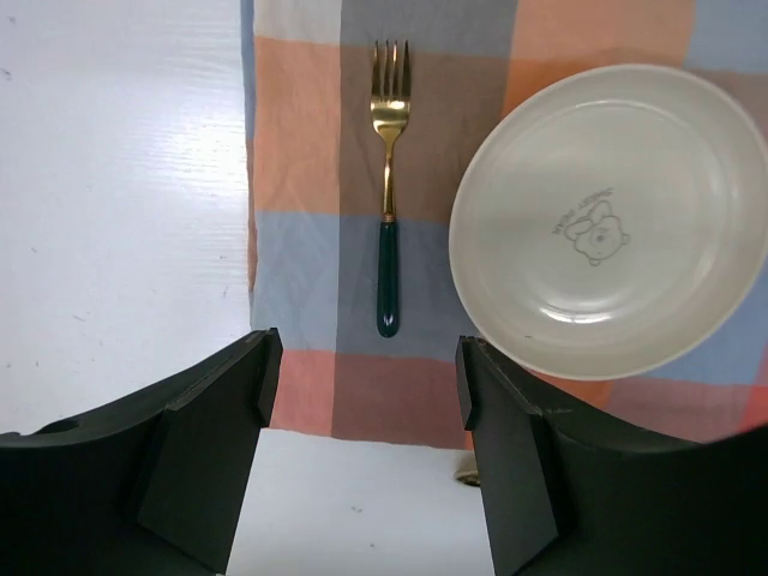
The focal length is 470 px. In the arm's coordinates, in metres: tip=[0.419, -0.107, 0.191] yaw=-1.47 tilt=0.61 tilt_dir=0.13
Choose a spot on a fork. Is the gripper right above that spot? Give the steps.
Fork: pixel (387, 193)
Where the gripper would land: (382, 246)
Error right in the image: about 0.004 m
Error up in the image: about 0.035 m
Image right, in the arm's axes = (cos(yaw), sin(yaw)) = (cos(-1.47), sin(-1.47)) = (0.101, -0.995)
Image up, in the arm's axes = (-sin(yaw), cos(yaw)) = (0.995, 0.101)
Move = error right * image right + error up * image up = 0.004 * (0.101, -0.995) + 0.035 * (0.995, 0.101) = (0.035, 0.000) m
Goal = tip + move = (0.419, -0.107) + (0.035, 0.000) = (0.454, -0.107) m
Length of the move = sqrt(0.035^2 + 0.000^2) = 0.035 m
Lined up (within 0.02 m)? 0.035 >= 0.02, so no
